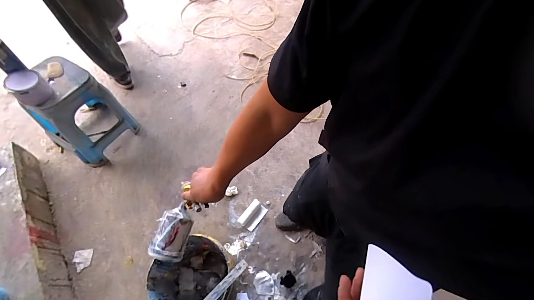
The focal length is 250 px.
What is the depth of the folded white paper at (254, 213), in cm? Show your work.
Edges: (262, 203), (242, 227)
Physical size ≈ 17.0 cm
Size in pixels = sqrt((262 - 242)^2 + (227 - 203)^2) = 31 px
Distance = focal length * physical size / size in pixels = 250 * 17.0 / 31 = 137.1 cm
